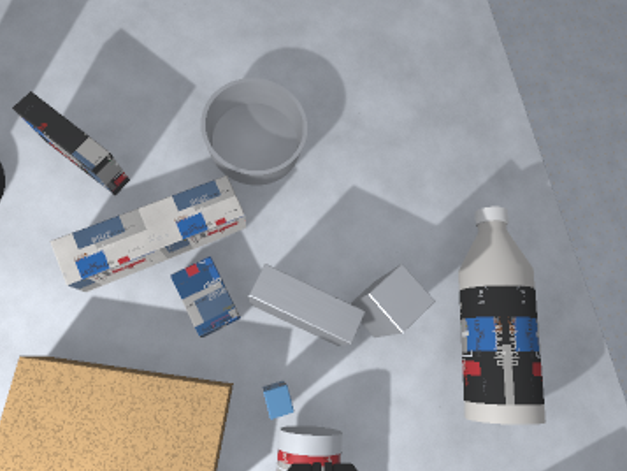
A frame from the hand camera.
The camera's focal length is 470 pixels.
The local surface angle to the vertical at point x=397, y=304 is 90°.
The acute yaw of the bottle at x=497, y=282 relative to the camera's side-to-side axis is 89°.
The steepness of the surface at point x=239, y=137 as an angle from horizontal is 0°.
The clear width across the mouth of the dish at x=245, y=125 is 4 inches.
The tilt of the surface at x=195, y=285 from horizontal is 0°.
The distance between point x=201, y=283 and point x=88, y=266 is 4 inches.
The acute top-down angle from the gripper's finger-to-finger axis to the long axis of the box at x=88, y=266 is 25°.
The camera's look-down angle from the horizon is 74°.
